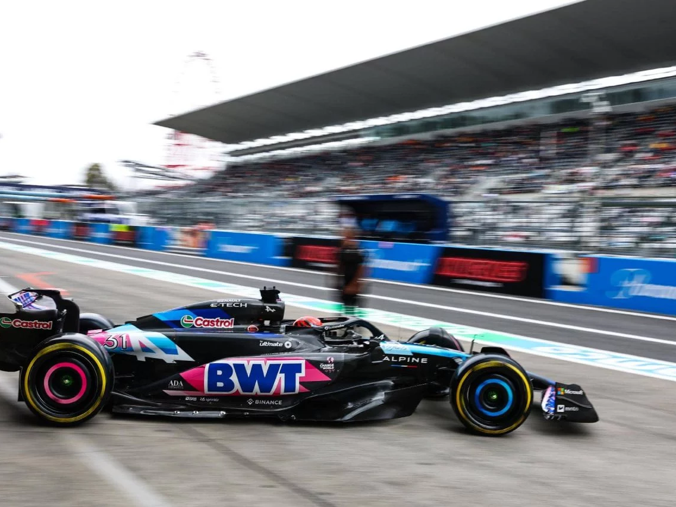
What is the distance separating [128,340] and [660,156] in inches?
754

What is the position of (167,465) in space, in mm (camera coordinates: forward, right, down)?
(3918, -1026, 1276)

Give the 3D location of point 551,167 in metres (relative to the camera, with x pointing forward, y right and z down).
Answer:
(23.02, 7.56, -3.03)

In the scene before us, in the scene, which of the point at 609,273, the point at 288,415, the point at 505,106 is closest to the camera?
the point at 288,415

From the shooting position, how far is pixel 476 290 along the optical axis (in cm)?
1521

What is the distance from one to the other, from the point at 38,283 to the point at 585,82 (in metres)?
20.7

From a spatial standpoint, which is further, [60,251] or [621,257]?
[60,251]

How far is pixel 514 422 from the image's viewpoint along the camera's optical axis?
4831 mm

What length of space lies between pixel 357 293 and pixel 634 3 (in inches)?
661

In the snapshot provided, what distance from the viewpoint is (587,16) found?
69.4 feet

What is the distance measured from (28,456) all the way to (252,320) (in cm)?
232

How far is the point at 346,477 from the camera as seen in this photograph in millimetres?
3867

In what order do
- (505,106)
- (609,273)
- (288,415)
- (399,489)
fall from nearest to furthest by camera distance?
(399,489) < (288,415) < (609,273) < (505,106)

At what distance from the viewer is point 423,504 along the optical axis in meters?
3.54

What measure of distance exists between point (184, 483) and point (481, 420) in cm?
229

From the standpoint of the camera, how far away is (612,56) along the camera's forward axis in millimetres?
23163

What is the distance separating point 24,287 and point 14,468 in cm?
1043

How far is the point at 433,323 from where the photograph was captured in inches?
423

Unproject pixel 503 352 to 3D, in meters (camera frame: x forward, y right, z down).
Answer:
(5.47, 1.39, 0.83)

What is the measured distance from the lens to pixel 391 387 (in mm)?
5143

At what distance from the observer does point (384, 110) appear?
3296 cm

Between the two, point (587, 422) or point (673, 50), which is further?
point (673, 50)

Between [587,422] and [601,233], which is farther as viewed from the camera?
[601,233]
